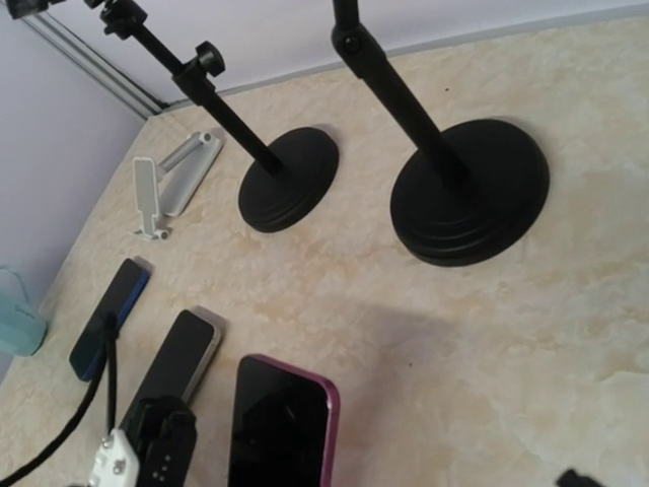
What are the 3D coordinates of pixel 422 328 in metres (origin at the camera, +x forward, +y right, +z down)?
(0.317, 0.064, 0.053)

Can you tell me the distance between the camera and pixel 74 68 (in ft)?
2.653

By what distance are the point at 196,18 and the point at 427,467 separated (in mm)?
577

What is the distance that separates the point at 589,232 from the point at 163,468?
254 millimetres

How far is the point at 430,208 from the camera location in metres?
0.339

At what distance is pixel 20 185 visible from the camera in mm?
763

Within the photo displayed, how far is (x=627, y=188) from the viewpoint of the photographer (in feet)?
0.902

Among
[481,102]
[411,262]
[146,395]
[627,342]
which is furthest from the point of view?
[146,395]

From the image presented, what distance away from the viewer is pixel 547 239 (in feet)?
0.963

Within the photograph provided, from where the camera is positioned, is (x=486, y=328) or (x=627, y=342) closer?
(x=627, y=342)

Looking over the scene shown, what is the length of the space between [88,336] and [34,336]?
158 millimetres

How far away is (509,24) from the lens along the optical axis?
42.6 cm

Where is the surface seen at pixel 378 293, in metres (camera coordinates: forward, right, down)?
(0.353, 0.041, 0.034)

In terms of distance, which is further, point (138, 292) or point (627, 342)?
point (138, 292)

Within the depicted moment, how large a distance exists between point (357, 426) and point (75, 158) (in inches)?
28.62

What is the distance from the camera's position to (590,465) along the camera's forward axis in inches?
8.55

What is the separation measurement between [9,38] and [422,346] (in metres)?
0.800

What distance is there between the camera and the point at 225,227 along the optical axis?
52.0 centimetres

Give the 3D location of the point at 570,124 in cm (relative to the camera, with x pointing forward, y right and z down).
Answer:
(32.2, 16.8, -8.0)

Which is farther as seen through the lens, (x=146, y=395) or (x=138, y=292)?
(x=138, y=292)

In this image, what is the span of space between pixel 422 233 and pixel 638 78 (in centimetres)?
18.1

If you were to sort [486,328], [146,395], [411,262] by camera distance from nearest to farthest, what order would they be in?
[486,328], [411,262], [146,395]

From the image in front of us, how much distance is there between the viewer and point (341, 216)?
0.418m
